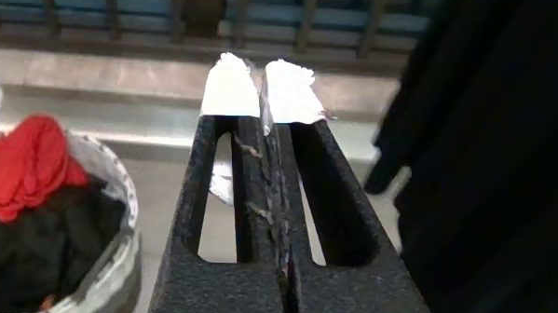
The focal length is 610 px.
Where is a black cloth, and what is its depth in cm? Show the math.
Position in the image: (43, 250)
Opposite edges: (22, 211), (43, 302)
Apparent span = sqrt((43 - 22)^2 + (302 - 211)^2) = 93 px
Physical span: about 15.2 cm
Depth = focal length * physical span / apparent span = 610 * 15.2 / 93 = 99.7 cm
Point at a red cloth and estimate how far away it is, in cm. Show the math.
Position in the image: (22, 166)
Opposite edges: (4, 136), (39, 205)
Apparent span = sqrt((39 - 4)^2 + (205 - 136)^2) = 77 px
Physical span: about 13.5 cm
Depth = focal length * physical span / apparent span = 610 * 13.5 / 77 = 106.9 cm
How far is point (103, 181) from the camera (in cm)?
107.6
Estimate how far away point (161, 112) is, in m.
1.311
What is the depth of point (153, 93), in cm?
124.9
